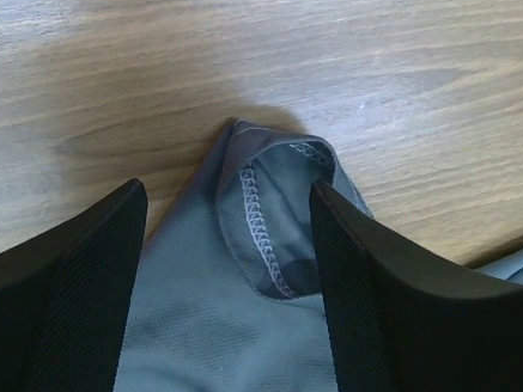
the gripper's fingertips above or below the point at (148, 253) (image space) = above
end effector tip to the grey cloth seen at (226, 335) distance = 7.7 cm
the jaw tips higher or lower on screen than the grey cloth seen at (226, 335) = higher
